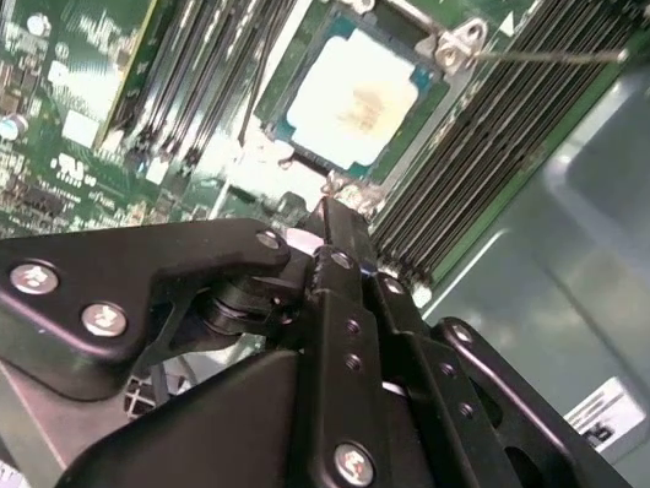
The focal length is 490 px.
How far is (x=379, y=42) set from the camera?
19.1 centimetres

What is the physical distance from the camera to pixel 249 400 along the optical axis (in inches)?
2.84

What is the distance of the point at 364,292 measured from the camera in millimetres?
128

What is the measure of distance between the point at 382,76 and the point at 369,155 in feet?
0.11

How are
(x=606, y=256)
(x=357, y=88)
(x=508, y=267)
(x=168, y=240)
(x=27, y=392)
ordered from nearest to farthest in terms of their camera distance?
(x=27, y=392), (x=168, y=240), (x=606, y=256), (x=357, y=88), (x=508, y=267)

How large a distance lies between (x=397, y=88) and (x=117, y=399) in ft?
0.55

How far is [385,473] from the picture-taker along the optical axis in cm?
6.4

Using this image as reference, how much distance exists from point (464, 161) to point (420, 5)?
0.223 ft

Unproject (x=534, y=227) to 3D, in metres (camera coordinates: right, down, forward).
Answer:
(0.092, -0.007, 0.218)

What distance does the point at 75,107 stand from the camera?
203 millimetres

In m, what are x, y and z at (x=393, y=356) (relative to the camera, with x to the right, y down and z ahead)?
(0.015, 0.024, 0.105)

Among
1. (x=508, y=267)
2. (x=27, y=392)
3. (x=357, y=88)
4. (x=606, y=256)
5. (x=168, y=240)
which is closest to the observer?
(x=27, y=392)

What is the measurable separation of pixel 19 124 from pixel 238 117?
9.5 centimetres

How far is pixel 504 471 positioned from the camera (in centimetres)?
7.5

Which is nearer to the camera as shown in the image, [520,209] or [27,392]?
[27,392]

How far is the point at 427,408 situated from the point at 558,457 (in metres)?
0.03

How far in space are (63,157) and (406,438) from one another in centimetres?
20.0

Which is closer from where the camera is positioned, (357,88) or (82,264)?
(82,264)

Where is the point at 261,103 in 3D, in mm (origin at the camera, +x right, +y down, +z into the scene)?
(-27, -59, 205)

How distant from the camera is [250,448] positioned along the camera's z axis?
65 millimetres

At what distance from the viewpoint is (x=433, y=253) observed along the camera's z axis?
0.802ft

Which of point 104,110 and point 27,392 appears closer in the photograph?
point 27,392

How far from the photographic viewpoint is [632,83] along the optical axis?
207mm
